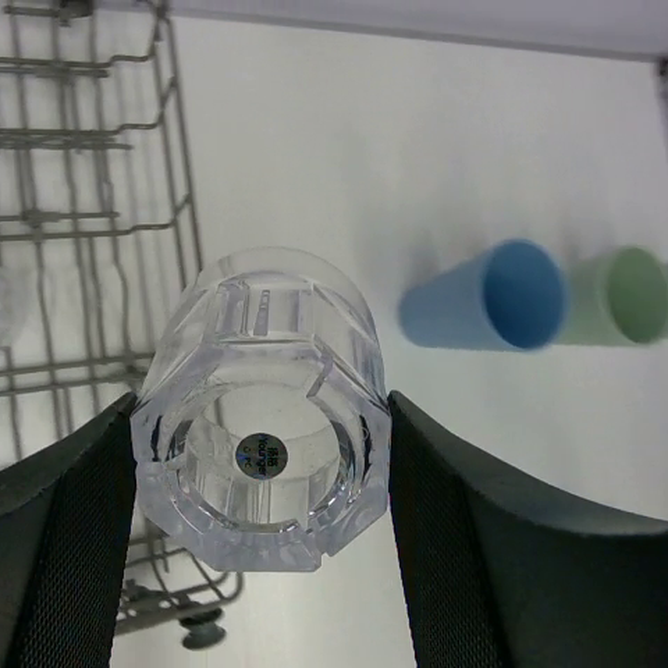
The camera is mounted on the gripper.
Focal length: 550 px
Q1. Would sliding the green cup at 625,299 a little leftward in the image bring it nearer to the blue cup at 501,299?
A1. Yes

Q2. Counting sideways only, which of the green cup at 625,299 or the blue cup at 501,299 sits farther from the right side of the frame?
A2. The blue cup

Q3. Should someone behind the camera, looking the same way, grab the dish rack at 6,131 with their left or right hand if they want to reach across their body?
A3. Right

